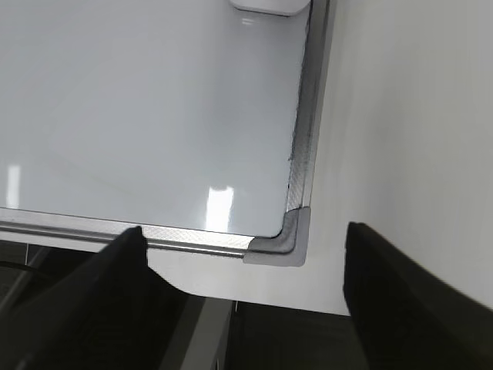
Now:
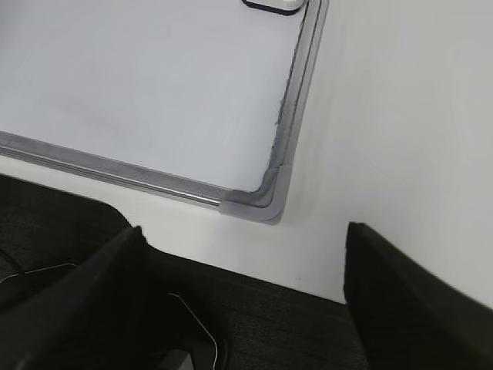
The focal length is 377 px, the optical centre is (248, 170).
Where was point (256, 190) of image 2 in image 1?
[277, 233]
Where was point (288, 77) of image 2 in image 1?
[297, 104]
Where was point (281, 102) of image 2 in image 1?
[292, 133]
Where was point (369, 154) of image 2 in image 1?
[389, 179]
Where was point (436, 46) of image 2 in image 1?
[466, 35]
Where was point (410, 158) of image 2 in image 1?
[432, 178]
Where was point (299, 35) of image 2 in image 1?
[305, 43]
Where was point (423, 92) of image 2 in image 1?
[448, 97]
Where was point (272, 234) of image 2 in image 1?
[297, 272]
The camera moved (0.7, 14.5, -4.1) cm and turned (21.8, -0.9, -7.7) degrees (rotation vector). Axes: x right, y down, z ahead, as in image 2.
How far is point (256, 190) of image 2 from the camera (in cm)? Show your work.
Match in image 1: (277, 233)
Lens distortion: small
Without the rotation = (277, 233) rotated by (-21.8, 0.9, 7.7) degrees = (267, 403)
Parallax in y = 403 - 190 = 213 px
Pixels from centre = 403 - 170 = 233 px
Depth = (focal length · move down - pixels from centre · move ahead) / parallax = (377 · 14.5 - 233 · (-4.1)) / 213 = (5466.5 - (-955.3)) / 213 = 6421.8 / 213 = 30.1 cm
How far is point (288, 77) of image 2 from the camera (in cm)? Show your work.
Match in image 1: (297, 104)
Lens distortion: small
Without the rotation = (297, 104) rotated by (-21.8, 0.9, 7.7) degrees = (302, 257)
Parallax in y = 257 - 77 = 180 px
Pixels from centre = 257 - 170 = 87 px
Depth = (focal length · move down - pixels from centre · move ahead) / parallax = (377 · 14.5 - 87 · (-4.1)) / 180 = (5466.5 - (-356.7)) / 180 = 5823.2 / 180 = 32.4 cm
